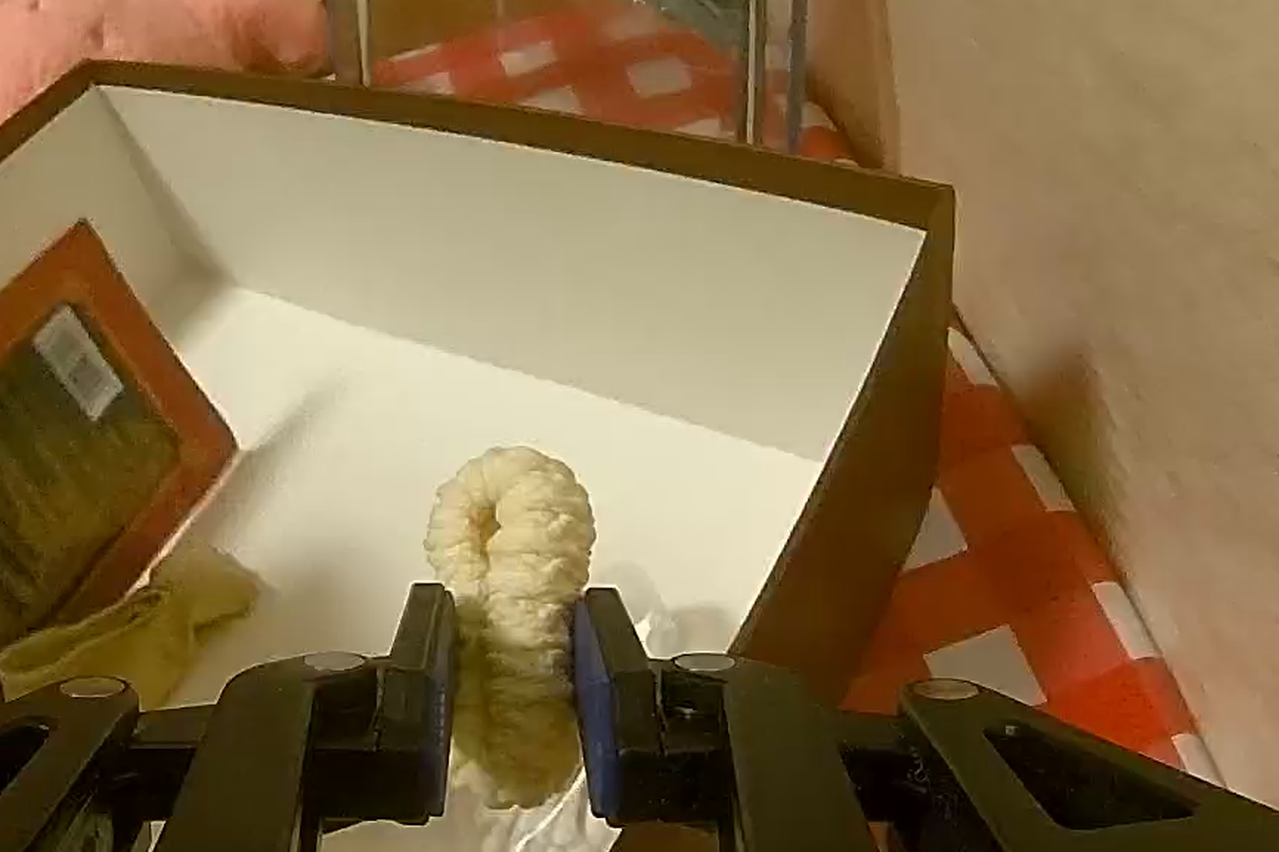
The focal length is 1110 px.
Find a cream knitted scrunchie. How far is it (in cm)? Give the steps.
Position in the image: (511, 530)
Edge pixels: (509, 448), (509, 806)
Apparent size = 806 − 448 = 358 px
True size ≈ 4.8 cm
Depth = focal length × true size / apparent size = 1110 × 4.8 / 358 = 14.9 cm
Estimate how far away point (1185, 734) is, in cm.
24.5
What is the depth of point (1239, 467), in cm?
21.7
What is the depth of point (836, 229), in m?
0.268
